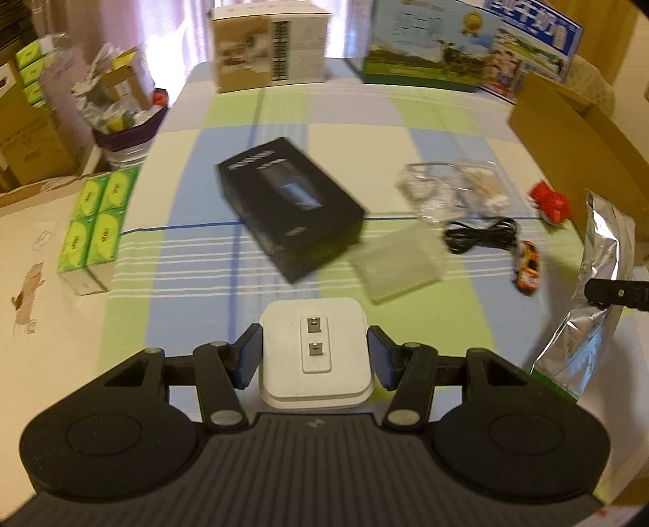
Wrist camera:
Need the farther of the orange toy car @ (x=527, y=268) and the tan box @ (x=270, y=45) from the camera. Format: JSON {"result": "tan box"}
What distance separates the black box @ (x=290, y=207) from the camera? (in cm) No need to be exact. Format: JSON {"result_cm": 24}
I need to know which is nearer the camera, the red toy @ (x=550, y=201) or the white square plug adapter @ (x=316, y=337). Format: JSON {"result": "white square plug adapter"}
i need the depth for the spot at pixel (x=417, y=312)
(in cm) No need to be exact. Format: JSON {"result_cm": 24}
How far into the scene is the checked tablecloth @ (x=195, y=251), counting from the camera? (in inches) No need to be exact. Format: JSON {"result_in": 10}
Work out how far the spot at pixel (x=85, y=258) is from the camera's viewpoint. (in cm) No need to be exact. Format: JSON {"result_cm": 45}
